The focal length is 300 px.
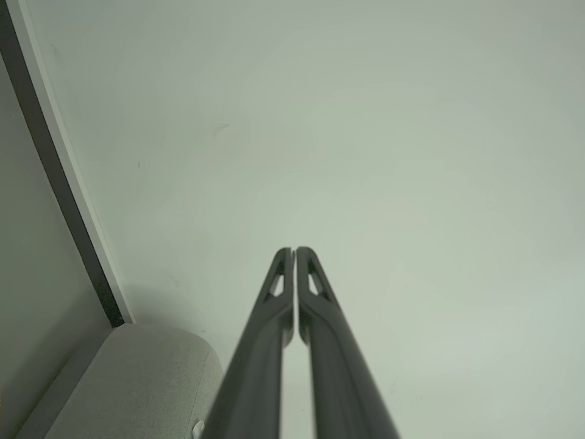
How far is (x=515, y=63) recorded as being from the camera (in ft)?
1.670

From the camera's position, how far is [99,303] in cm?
76.7

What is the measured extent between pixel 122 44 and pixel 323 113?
360 mm

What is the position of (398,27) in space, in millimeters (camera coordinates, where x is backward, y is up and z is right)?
(-489, 310, 172)

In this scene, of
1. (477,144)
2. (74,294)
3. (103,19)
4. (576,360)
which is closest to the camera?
(103,19)

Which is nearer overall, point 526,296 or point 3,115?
point 3,115

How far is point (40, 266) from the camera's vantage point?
0.581m

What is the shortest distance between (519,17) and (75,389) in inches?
39.59

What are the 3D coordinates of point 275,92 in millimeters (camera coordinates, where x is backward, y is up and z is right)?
(-535, 224, -31)

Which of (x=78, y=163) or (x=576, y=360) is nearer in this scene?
(x=78, y=163)

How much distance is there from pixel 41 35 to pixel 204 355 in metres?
0.673

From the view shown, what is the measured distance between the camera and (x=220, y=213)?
0.650 metres

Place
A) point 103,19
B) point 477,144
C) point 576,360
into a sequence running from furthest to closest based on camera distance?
point 576,360, point 477,144, point 103,19

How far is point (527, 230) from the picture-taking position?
0.664 meters

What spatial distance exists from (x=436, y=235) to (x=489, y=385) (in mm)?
664

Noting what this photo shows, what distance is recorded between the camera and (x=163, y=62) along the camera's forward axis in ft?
1.665

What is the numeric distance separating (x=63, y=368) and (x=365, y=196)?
0.770 m

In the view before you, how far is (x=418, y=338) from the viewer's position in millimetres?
842

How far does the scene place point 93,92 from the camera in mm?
529

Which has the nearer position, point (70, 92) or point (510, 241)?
point (70, 92)

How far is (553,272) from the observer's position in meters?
0.715

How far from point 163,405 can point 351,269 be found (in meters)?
0.484

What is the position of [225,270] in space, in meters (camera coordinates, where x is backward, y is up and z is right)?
(-0.724, -0.125, -0.166)
